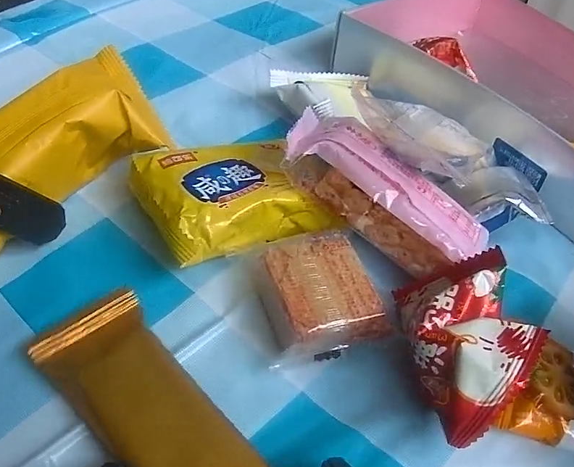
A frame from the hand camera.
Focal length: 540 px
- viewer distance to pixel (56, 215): 19.3 centimetres
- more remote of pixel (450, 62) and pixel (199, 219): pixel (450, 62)
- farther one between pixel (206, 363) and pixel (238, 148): pixel (238, 148)
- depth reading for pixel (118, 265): 20.5 centimetres
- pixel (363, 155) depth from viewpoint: 19.9 centimetres
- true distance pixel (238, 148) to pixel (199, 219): 5.2 centimetres
